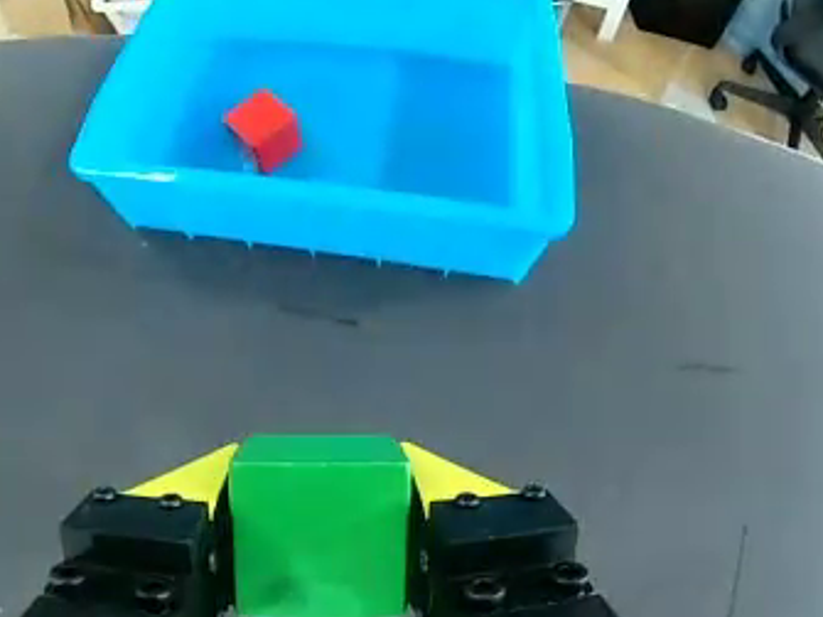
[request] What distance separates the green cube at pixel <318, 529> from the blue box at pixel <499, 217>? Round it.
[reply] about 6 inches
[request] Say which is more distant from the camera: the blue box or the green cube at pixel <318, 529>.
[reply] the blue box
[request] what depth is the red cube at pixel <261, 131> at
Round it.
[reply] about 10 inches
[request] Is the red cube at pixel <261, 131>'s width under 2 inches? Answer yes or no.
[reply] yes
